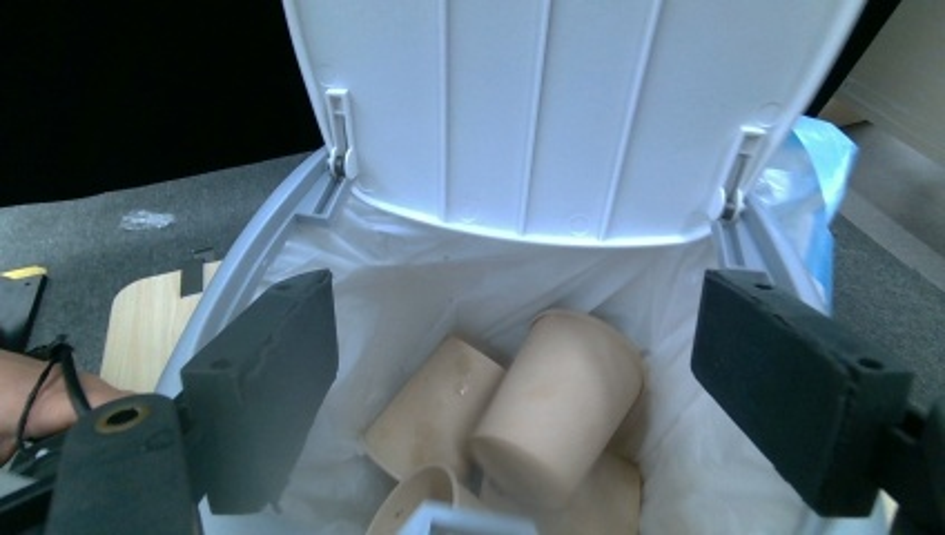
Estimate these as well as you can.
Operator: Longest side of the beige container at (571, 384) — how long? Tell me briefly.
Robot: It comes to about 0.098 m.
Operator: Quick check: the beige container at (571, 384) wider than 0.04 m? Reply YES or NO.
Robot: YES.
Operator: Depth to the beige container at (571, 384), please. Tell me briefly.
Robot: Close to 0.238 m.
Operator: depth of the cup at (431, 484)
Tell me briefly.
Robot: The depth is 0.229 m.
